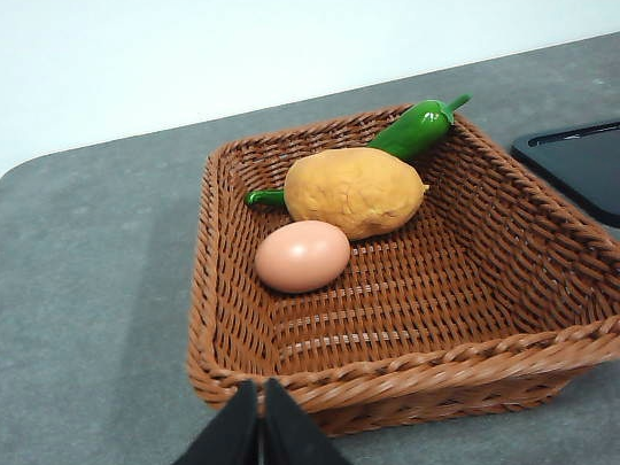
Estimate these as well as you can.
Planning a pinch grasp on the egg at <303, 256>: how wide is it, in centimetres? 4.2 centimetres
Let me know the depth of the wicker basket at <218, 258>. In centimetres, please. 28.8 centimetres
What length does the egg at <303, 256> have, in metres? 0.060 metres
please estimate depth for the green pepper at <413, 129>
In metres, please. 0.378 metres
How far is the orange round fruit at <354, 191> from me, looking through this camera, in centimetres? 33.1 centimetres
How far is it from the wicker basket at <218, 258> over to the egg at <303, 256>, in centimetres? 5.3 centimetres
